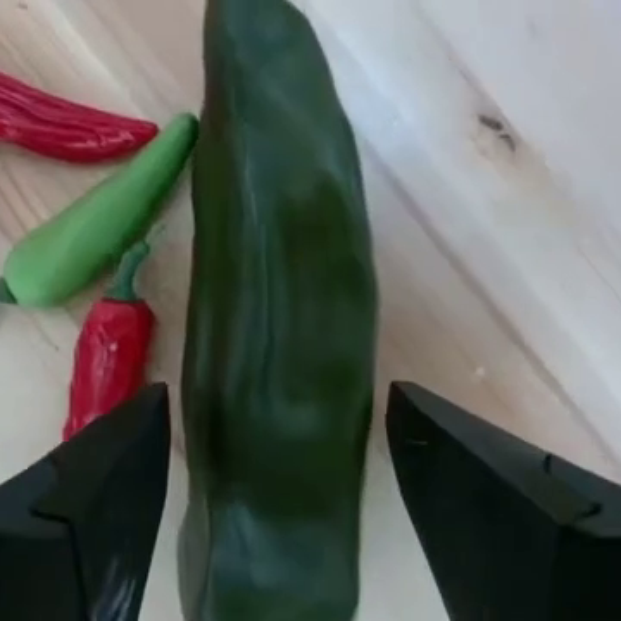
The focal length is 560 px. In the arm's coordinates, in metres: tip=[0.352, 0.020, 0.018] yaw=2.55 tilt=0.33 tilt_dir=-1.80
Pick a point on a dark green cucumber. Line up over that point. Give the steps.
Dark green cucumber: pixel (276, 259)
Spot straight below the gripper: (285, 408)
Error right in the image ≈ -0.002 m
Error up in the image ≈ 0.028 m
Image right, in the arm's axes = (cos(yaw), sin(yaw)) = (cos(2.55), sin(2.55)) = (-0.830, 0.558)
Image up, in the arm's axes = (-sin(yaw), cos(yaw)) = (-0.558, -0.830)
Move = error right × image right + error up × image up = -0.002 × (-0.830, 0.558) + 0.028 × (-0.558, -0.830) = (-0.014, -0.024) m
Target = tip + move = (0.352, 0.020) + (-0.014, -0.024) = (0.338, -0.004) m
Length of the move = √((-0.014)² + (-0.024)²) = 0.028 m
Lined up already (within 0.02 m)? 0.028 ≥ 0.02, so no
